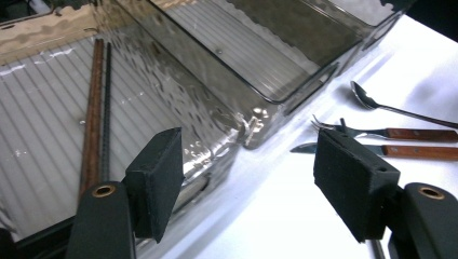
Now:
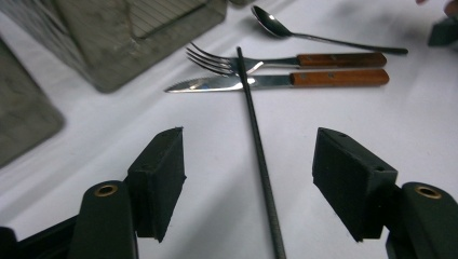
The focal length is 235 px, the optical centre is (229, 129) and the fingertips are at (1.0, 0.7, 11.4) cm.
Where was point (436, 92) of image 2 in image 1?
out of view
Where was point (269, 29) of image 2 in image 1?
[362, 101]
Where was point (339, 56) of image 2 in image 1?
[421, 132]
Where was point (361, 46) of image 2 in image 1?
[436, 121]
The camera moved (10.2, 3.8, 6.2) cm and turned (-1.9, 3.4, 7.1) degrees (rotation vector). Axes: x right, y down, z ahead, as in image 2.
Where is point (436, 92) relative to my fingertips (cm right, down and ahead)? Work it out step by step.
Match in image 1: out of view, so can't triangulate
Depth ≈ 23.6 cm
Right of the camera ≈ 21.1 cm
Down from the camera ≈ -3.8 cm
Offset = (right, down, depth) - fingertips = (21.1, -3.8, 23.6) - (1.0, 0.7, 11.4) = (20.1, -4.5, 12.2) cm
Would closing now pinch that exact spot? no
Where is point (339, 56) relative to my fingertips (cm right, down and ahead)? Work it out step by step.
Match in image 1: (421, 132)
Lens distortion: small
Without the rotation = (421, 132) rotated by (1.9, -3.4, -7.1) degrees = (398, 102)
Disparity in x = 398 - 339 = 59 px
Pixels from centre = 398 - 229 = 169 px
Depth = (focal length · move right - pixels from centre · move ahead) / disparity = (235 · 10.2 - 169 · 6.2) / 59 = (2397 - 1047.8) / 59 = 1349.2 / 59 = 22.9 cm
Right of the camera ≈ 10.9 cm
Down from the camera ≈ -7.2 cm
Offset = (right, down, depth) - fingertips = (10.9, -7.2, 22.9) - (1.0, 0.7, 11.4) = (9.9, -7.9, 11.5) cm
Would closing now pinch that exact spot? no
